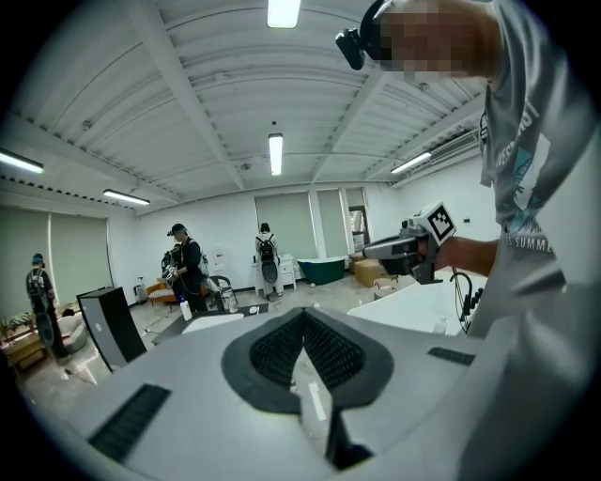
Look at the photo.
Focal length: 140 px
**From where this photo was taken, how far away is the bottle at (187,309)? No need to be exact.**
86 cm

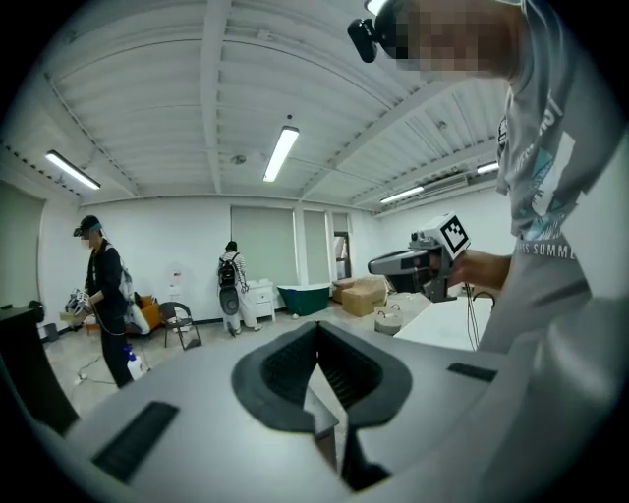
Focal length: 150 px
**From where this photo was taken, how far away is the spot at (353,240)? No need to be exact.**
446 cm

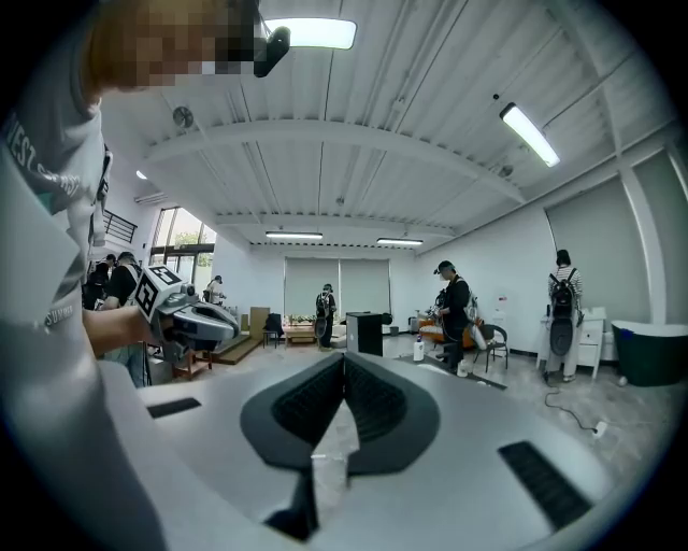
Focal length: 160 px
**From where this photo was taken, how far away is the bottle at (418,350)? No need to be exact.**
111 cm

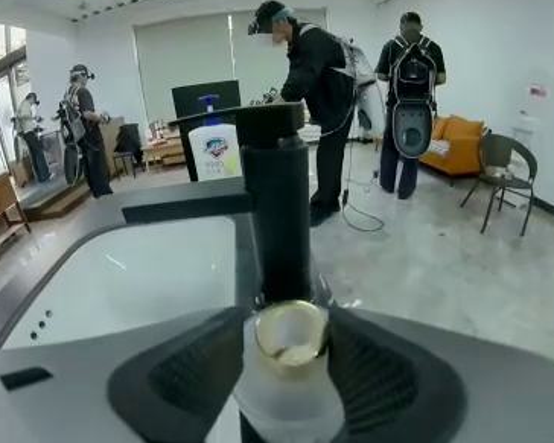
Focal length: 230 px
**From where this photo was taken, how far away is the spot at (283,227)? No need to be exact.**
17 cm

